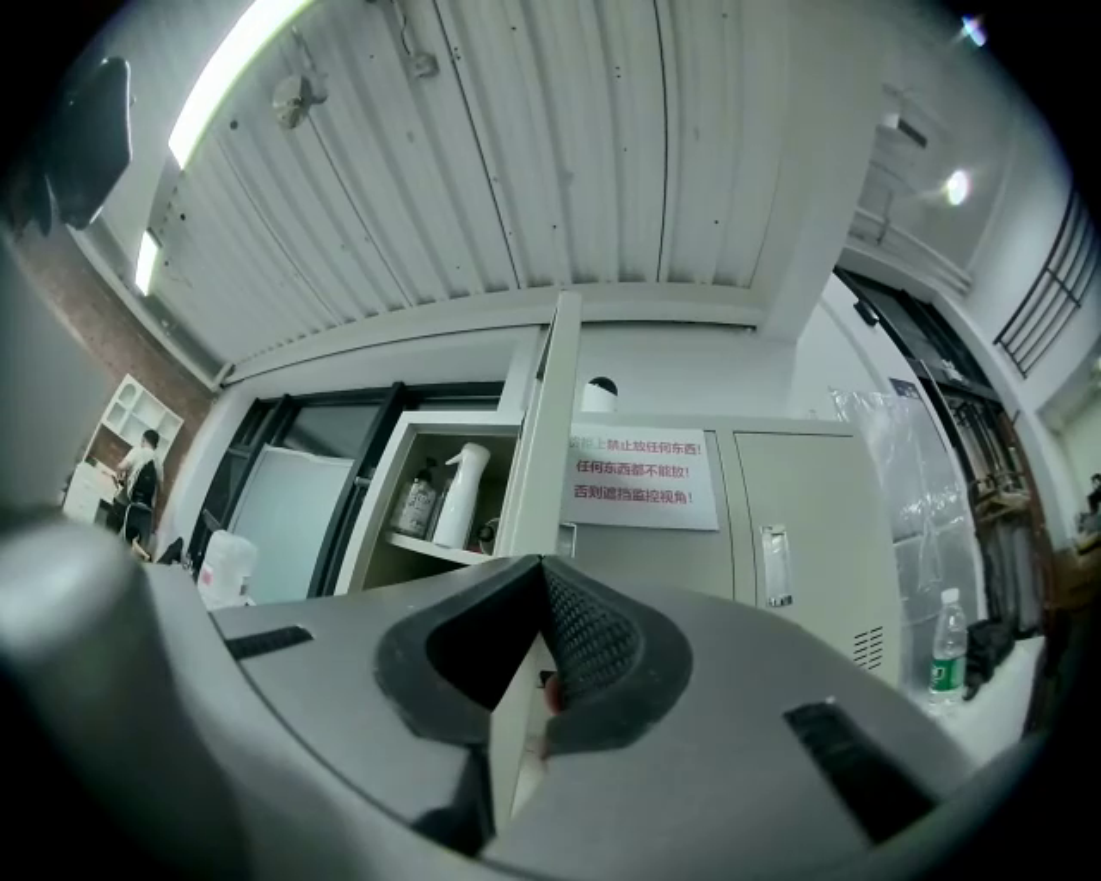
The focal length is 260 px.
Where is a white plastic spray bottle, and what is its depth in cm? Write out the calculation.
Position in the image: (460, 489)
Edges: (446, 545), (473, 442)
Apparent size = √((473 - 446)² + (545 - 442)²) = 106 px
Real size ≈ 19.4 cm
Distance = focal length · real size / apparent size = 260 · 19.4 / 106 = 47.6 cm
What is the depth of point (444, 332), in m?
1.363
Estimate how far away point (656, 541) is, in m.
0.295
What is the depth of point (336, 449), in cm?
170.1
